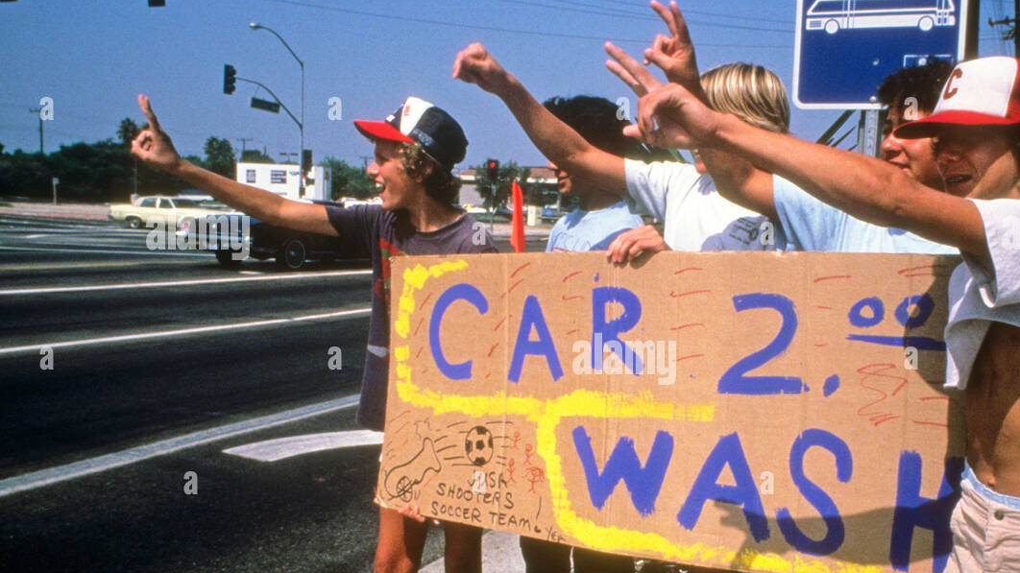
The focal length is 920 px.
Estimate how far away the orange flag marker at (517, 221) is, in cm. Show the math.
Edges: (518, 183), (517, 252)
Real span across the view ~ 23.7 cm
Apparent span = sqrt((518 - 517)**2 + (252 - 183)**2) = 69 px
Distance from the camera = focal length * real span / apparent span = 920 * 23.7 / 69 = 316.0 cm
